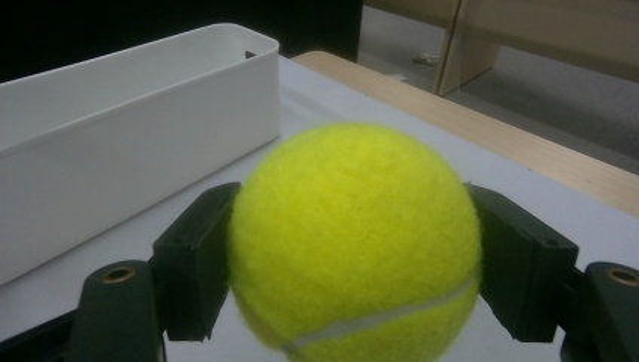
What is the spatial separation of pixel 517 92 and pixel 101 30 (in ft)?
6.342

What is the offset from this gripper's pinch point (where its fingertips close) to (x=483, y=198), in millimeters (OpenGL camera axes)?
(36, 4, 23)

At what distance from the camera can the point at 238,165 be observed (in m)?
0.314

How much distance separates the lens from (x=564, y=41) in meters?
1.271

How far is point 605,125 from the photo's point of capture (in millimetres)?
1598

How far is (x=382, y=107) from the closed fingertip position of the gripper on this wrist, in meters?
0.305

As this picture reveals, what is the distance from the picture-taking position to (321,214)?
0.070m

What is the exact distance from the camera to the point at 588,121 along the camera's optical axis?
5.327ft

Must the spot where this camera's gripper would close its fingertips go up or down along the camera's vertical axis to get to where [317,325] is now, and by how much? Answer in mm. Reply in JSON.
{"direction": "down", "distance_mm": 23}

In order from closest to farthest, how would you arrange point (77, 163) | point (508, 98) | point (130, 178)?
point (77, 163) < point (130, 178) < point (508, 98)

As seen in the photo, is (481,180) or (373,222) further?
(481,180)

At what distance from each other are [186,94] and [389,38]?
2.477 metres

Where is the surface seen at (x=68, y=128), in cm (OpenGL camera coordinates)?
(-15.2, 3.2, -19.8)

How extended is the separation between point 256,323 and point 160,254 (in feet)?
0.090

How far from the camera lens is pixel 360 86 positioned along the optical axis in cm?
47.4

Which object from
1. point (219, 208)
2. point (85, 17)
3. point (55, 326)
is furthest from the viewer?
point (85, 17)

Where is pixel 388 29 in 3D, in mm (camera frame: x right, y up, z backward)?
(544, 1187, -2541)

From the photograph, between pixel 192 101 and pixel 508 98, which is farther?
pixel 508 98

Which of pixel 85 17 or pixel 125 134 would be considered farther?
pixel 85 17

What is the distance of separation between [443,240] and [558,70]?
8.225ft

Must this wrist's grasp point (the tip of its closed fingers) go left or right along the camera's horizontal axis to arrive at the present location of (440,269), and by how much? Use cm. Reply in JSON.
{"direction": "right", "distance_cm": 1.8}

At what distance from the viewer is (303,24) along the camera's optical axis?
125.2 centimetres

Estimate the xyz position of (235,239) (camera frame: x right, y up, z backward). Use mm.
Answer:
(-20, -14, -81)

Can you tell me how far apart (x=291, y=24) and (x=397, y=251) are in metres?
1.312

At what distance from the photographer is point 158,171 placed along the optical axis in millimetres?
258

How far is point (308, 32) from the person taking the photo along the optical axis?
1.280 m
